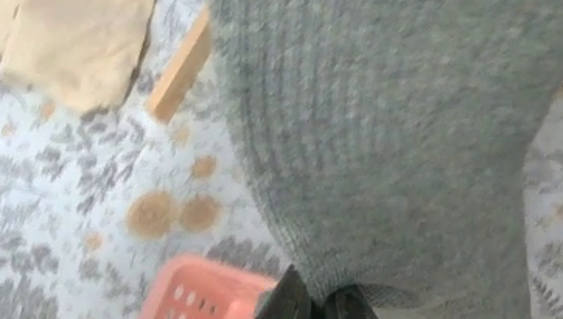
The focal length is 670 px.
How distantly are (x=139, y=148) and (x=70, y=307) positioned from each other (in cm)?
13.5

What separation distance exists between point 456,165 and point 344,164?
0.024 metres

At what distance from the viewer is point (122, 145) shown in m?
0.563

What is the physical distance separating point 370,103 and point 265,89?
17 millimetres

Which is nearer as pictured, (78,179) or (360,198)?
(360,198)

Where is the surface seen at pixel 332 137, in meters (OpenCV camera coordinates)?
(0.008, -0.003, 0.109)

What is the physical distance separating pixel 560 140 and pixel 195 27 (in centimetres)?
30.2

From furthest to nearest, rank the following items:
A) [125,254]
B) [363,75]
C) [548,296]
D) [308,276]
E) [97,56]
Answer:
[97,56] > [125,254] > [548,296] > [308,276] > [363,75]

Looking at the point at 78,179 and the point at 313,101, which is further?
the point at 78,179

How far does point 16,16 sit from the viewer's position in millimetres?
565

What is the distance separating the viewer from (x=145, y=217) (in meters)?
0.527

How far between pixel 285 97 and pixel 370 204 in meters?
0.030

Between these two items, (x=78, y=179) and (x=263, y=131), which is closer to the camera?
(x=263, y=131)

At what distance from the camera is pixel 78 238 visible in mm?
537

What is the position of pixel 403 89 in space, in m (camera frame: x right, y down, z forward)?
(0.019, -0.011, 0.106)

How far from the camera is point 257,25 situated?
3.66 inches

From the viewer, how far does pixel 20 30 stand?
22.24 inches

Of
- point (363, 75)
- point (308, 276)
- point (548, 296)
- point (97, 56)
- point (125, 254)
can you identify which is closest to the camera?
point (363, 75)

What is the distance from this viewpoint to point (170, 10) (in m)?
0.608

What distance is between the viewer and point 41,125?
23.56 inches

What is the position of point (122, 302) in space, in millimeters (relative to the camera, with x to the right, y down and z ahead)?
(-118, 107, 502)

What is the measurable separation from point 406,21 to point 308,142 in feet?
0.082

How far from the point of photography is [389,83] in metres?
0.104
